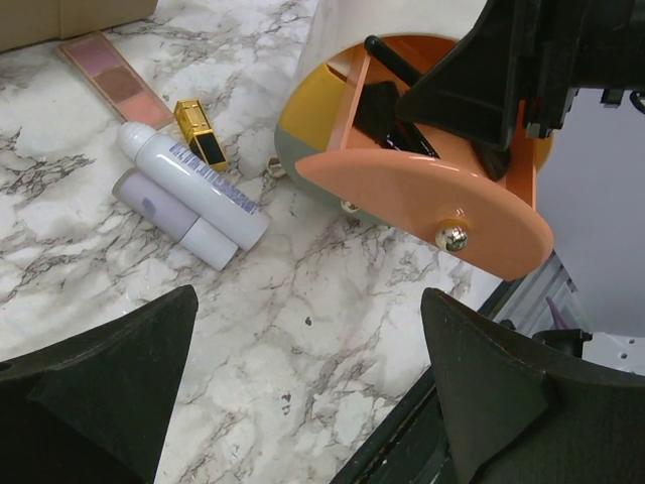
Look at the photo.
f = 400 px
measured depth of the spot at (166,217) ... 13.7 in
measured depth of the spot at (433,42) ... 12.0 in
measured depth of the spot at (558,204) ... 26.1 in
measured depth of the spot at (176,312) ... 5.1 in
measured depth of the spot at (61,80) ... 14.1 in
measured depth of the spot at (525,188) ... 12.9 in
